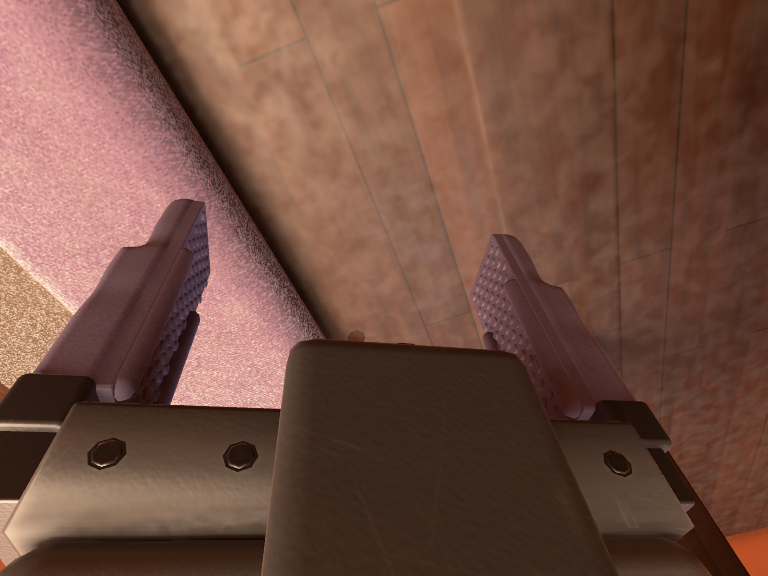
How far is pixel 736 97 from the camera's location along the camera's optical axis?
2.287ft

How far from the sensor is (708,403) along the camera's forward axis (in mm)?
1200

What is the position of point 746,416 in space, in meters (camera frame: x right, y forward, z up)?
(1.014, 1.256, -0.359)

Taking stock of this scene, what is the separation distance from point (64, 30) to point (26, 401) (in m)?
0.544

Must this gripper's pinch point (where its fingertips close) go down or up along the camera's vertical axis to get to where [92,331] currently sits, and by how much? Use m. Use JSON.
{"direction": "down", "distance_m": 0.021}

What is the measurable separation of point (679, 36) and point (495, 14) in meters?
0.272

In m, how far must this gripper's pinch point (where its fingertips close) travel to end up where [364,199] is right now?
0.606

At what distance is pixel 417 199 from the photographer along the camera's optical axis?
756 mm

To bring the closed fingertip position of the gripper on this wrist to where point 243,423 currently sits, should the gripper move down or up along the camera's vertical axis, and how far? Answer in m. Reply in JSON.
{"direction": "down", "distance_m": 0.033}

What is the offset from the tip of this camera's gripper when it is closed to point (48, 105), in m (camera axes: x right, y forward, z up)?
(-0.356, 0.334, 0.187)

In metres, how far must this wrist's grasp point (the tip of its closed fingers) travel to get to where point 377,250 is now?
0.656

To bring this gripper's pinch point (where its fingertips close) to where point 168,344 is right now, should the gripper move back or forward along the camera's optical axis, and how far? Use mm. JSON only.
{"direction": "back", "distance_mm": 45}

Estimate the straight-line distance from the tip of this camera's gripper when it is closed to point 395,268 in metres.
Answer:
0.683

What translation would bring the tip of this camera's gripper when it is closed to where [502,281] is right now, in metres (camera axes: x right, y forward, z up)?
(0.050, -0.012, -0.010)

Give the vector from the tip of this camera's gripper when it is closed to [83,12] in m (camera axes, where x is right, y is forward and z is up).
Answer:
(-0.300, 0.308, 0.273)

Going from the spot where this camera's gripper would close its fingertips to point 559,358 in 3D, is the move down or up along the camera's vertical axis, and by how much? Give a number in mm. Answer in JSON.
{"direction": "down", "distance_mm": 30}

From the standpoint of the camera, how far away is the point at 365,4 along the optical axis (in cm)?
57.9

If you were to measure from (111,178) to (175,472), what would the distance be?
1.949 feet

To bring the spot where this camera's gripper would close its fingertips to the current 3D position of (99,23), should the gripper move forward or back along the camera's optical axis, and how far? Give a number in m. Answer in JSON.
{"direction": "forward", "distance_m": 0.321}

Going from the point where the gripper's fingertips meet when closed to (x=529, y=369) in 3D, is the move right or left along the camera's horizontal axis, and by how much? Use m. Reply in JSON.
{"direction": "right", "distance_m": 0.051}
